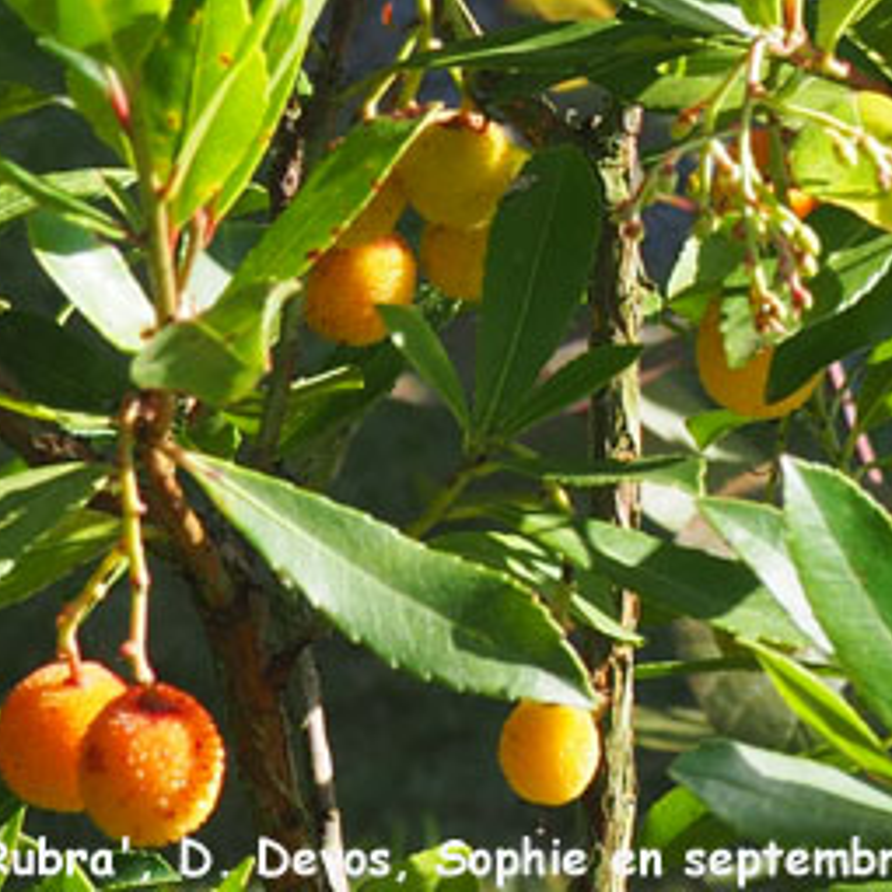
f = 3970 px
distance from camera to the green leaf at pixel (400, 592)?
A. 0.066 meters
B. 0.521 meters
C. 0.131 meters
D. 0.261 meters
B. 0.521 meters
